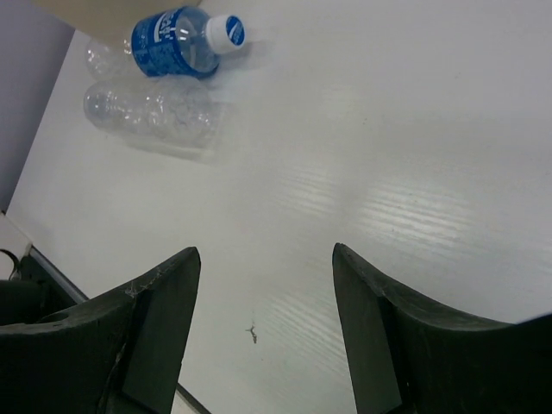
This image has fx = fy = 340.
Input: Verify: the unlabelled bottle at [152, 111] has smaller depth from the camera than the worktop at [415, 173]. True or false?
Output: False.
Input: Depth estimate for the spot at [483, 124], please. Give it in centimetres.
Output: About 20.4 cm from the camera.
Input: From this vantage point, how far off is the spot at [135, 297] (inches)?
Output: Roughly 3.5 in from the viewpoint.
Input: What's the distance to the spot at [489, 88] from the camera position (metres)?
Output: The spot at [489, 88] sits about 0.207 m away.
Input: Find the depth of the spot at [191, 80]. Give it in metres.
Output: Approximately 0.331 m.
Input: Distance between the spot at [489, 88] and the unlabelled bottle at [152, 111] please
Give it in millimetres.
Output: It comes to 285 mm.
